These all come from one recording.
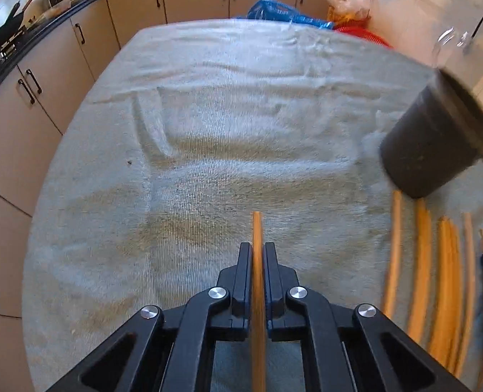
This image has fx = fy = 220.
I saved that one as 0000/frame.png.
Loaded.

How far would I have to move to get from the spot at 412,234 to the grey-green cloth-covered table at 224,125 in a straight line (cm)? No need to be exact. 19
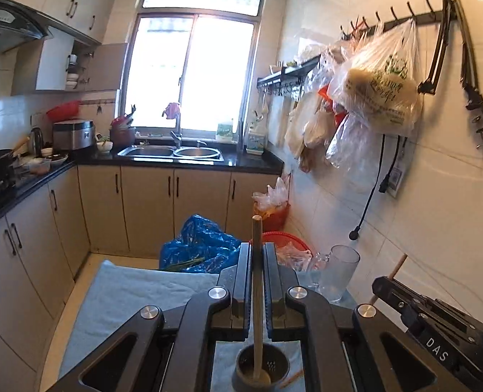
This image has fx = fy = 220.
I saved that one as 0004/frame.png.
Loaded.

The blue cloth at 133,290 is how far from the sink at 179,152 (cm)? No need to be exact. 124
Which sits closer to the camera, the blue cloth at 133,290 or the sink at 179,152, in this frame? blue cloth
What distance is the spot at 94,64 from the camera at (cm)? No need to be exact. 136
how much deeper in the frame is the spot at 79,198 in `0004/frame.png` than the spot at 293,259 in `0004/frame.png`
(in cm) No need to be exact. 35
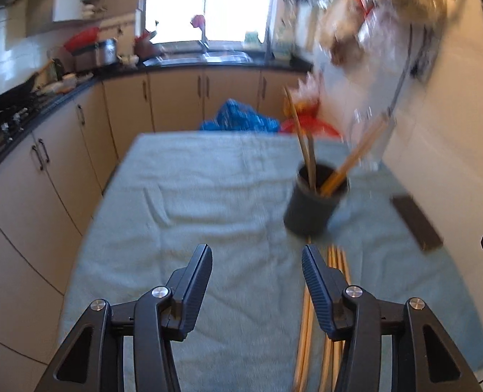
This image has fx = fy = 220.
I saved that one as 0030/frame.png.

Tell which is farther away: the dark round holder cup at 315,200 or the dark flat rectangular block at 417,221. dark flat rectangular block
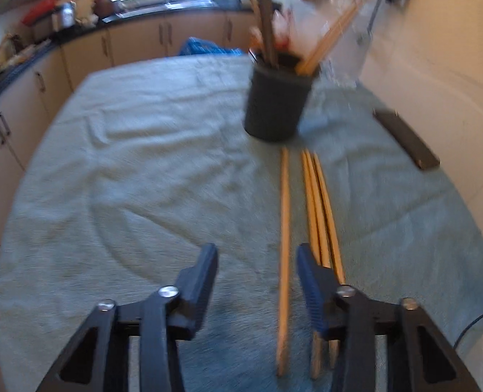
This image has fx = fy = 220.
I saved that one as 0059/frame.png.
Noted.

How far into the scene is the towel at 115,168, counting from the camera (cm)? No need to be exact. 23
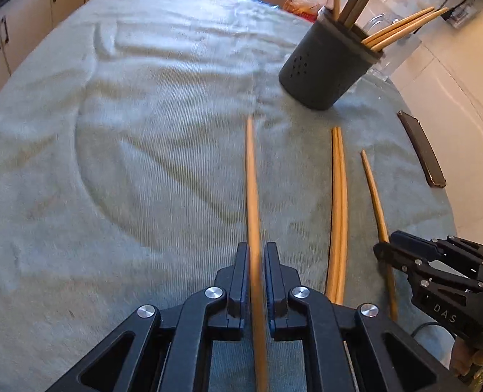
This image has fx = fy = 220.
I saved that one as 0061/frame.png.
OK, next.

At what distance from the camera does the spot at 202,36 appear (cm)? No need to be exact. 23
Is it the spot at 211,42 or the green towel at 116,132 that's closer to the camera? green towel at 116,132
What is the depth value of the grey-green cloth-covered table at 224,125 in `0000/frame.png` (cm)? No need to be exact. 19
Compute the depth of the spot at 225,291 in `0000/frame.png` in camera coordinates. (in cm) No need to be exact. 8
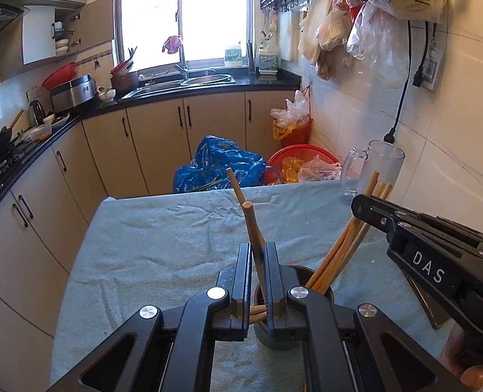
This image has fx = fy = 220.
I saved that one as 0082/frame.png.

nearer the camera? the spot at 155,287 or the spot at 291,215 spot at 155,287
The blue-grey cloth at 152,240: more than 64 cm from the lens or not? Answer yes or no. No.
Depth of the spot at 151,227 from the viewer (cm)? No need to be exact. 42
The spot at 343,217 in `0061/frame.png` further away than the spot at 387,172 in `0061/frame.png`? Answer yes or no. No.
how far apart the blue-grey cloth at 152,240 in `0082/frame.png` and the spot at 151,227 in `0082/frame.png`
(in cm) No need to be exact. 3
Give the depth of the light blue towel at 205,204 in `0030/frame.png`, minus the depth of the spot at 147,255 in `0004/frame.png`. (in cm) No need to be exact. -115
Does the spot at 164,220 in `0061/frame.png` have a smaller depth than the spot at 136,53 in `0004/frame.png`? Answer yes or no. Yes.
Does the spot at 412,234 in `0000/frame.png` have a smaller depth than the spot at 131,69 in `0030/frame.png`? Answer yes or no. Yes.
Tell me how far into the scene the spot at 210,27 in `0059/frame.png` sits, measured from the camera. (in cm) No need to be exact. 105
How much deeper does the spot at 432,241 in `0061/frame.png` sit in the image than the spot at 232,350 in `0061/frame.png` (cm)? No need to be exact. 4
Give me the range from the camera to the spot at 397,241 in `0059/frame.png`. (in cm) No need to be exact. 20
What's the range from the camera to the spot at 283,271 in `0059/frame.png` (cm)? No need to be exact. 17
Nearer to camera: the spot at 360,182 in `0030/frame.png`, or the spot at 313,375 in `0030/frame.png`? spot at 313,375 in `0030/frame.png`
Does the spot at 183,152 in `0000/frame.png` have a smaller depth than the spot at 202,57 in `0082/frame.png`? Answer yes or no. Yes.
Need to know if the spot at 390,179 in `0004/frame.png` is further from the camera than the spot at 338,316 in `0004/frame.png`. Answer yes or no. Yes.
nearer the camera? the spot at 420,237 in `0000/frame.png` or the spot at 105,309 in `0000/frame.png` spot at 105,309 in `0000/frame.png`
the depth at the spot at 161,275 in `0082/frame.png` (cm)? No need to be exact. 33
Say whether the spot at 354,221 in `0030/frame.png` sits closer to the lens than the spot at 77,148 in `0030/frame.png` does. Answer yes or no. Yes.
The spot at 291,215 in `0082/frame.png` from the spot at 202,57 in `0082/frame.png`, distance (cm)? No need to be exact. 168
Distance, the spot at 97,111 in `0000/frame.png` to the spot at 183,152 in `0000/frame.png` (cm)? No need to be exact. 13
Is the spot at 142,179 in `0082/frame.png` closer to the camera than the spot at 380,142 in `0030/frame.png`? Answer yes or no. No.
